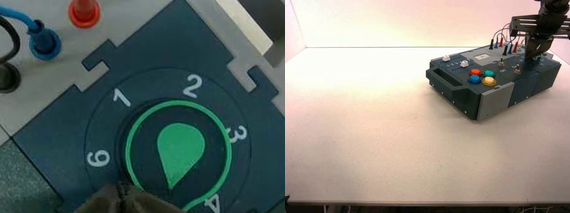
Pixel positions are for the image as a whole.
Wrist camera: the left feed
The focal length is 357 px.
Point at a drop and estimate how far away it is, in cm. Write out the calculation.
Pixel: (181, 148)
Opposite edges: (176, 123), (187, 172)
Span in the image = √((187 - 176)² + (172 - 123)²) = 50 px
Actual span ≈ 1.9 cm
Depth = focal length × actual span / span in the image = 357 × 1.9 / 50 = 13.6 cm
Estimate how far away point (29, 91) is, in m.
0.15
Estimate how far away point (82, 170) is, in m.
0.15
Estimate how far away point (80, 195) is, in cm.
14.7
